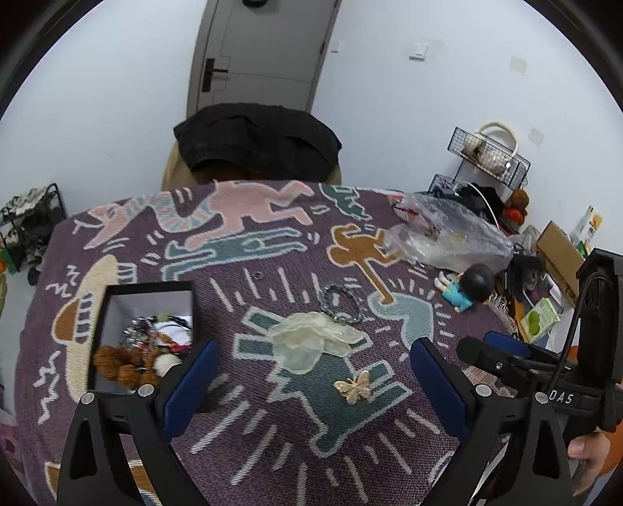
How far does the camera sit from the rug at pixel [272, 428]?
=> Approximately 18.3 cm
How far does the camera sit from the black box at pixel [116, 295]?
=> Approximately 18.7 cm
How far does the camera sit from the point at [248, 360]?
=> Approximately 22.9 cm
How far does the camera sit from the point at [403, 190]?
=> Approximately 102.4 cm
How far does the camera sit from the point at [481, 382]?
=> Approximately 25.2 cm
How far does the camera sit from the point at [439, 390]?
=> Approximately 7.8 cm
